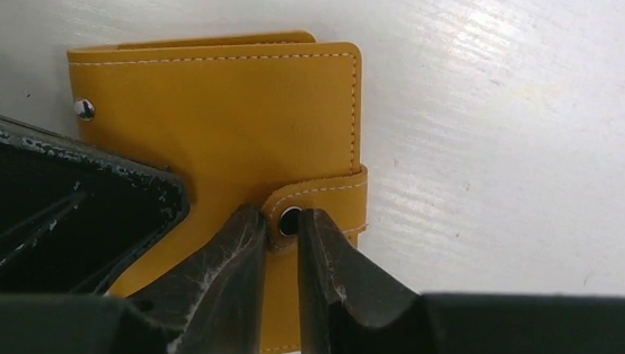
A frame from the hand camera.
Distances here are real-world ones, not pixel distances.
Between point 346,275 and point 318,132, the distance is sixty-five millimetres.
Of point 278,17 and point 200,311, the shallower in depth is point 200,311.
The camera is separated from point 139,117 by one hundred thirty-three millimetres.
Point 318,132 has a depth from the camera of one hundred forty-seven millimetres.
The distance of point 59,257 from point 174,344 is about seventy-six millimetres.
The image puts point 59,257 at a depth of one hundred seven millimetres.
